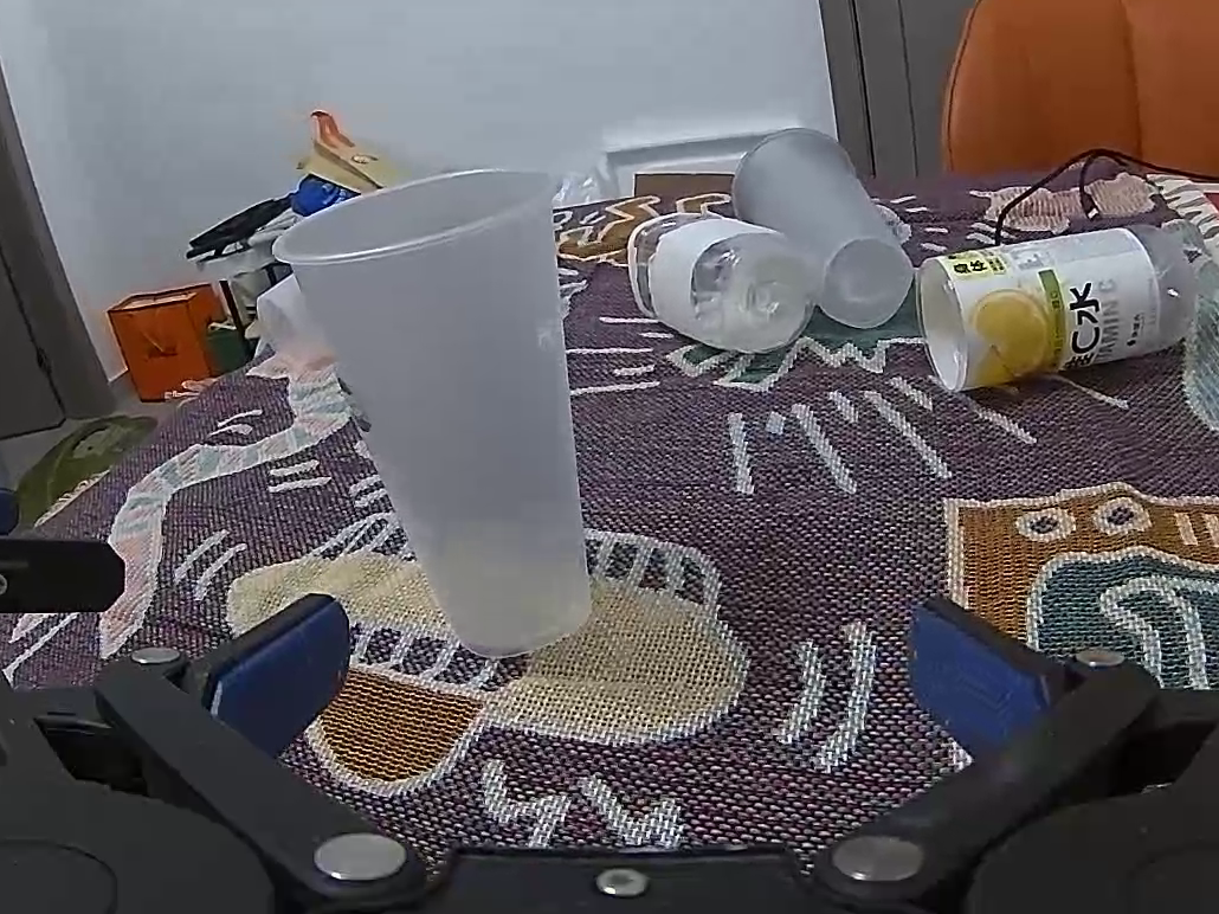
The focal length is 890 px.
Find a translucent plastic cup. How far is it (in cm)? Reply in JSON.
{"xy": [429, 287], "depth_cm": 22.6}
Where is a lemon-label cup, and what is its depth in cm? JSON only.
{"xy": [1066, 302], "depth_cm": 35.1}
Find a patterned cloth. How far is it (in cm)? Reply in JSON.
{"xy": [1191, 510], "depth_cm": 27.9}
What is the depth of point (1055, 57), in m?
0.828
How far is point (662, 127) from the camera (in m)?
1.955
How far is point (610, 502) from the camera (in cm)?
37.0
